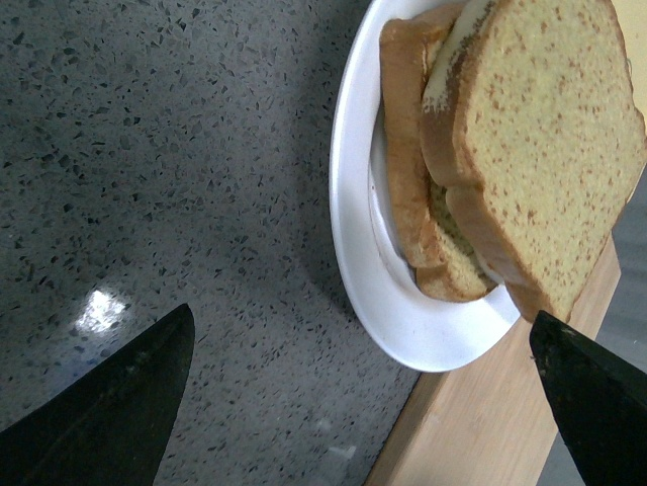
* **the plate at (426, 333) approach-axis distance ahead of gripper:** 2.5 in
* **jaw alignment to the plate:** 1.5 in right, 2.4 in down
